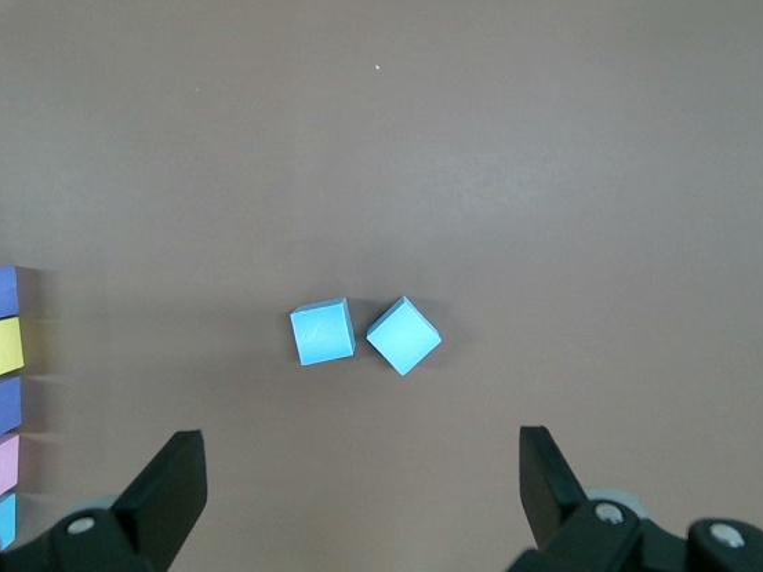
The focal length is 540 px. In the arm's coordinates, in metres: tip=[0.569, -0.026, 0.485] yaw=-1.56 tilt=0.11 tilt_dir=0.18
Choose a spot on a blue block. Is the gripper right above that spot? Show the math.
Blue block: pixel (402, 334)
Spot straight below the gripper: (393, 288)
Error right in the picture ≈ 0.010 m
Error up in the picture ≈ -0.048 m
Picture right, in the arm's axes = (cos(yaw), sin(yaw)) = (cos(-1.56), sin(-1.56)) = (0.011, -1.000)
Picture up, in the arm's axes = (-sin(yaw), cos(yaw)) = (1.000, 0.011)
Move = error right × picture right + error up × picture up = 0.010 × (0.011, -1.000) + (-0.048) × (1.000, 0.011) = (-0.048, -0.011) m
New position = tip + move = (0.569, -0.026) + (-0.048, -0.011) = (0.521, -0.037) m
Distance to move = √((-0.048)² + (-0.011)²) = 0.049 m
Lined up (within 0.02 m)? 0.049 ≥ 0.02, so no
